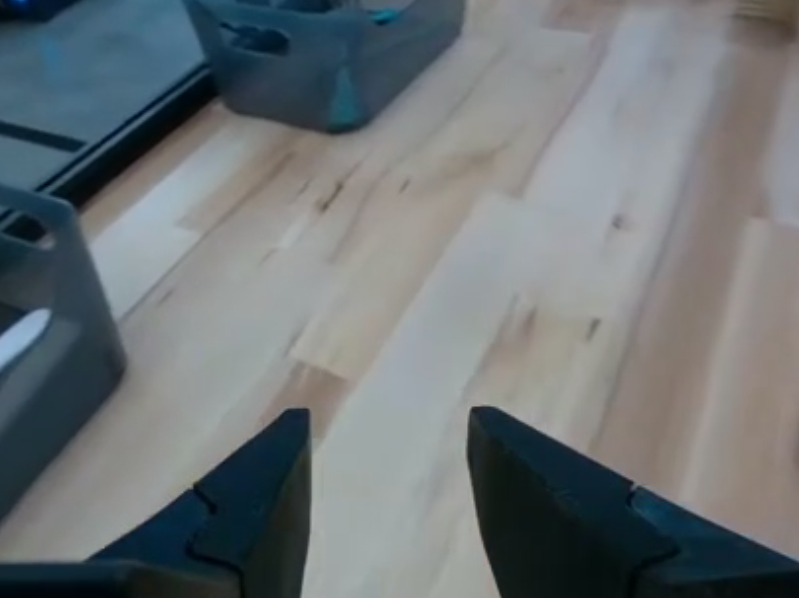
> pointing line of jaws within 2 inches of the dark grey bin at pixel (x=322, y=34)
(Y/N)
N.
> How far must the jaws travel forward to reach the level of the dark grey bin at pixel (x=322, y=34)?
Roughly 31.2 centimeters.
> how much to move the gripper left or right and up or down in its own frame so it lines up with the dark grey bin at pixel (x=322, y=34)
1.7 centimeters left, 8.8 centimeters up.
